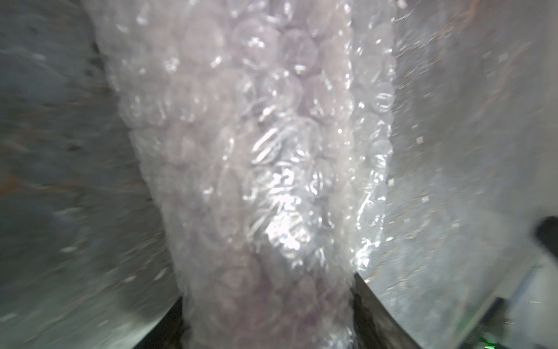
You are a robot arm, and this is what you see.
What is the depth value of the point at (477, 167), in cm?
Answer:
Around 23.4 centimeters.
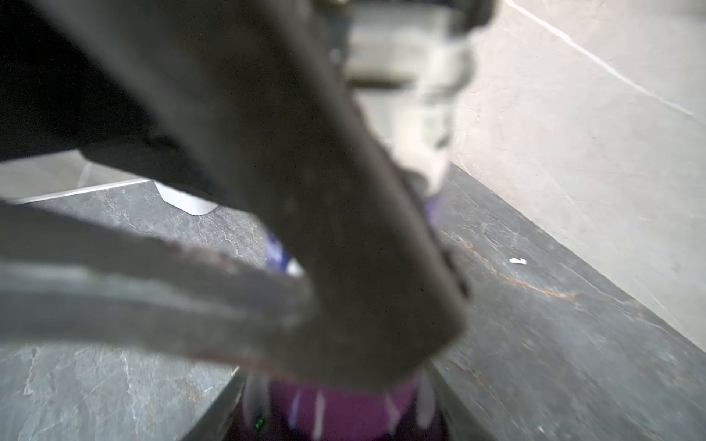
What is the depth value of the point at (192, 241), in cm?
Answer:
Around 26.4 centimeters.
